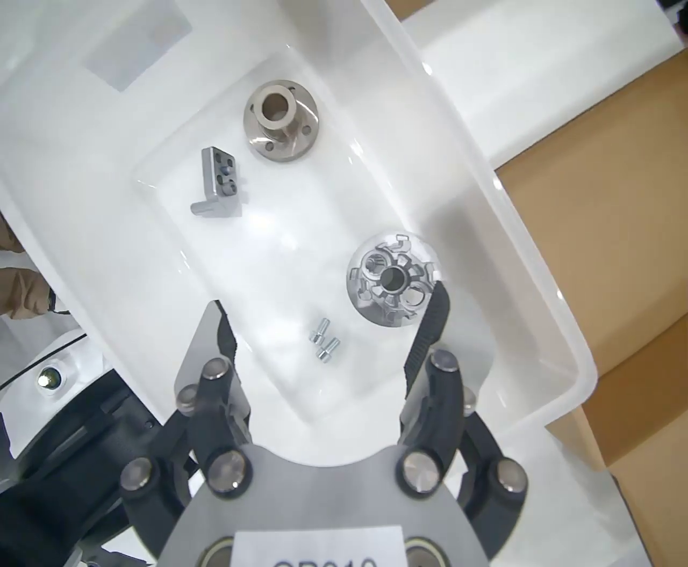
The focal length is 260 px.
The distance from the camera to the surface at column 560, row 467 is 233 mm.
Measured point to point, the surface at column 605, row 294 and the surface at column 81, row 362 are 801 mm apart.
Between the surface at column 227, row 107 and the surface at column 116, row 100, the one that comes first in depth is the surface at column 116, row 100.
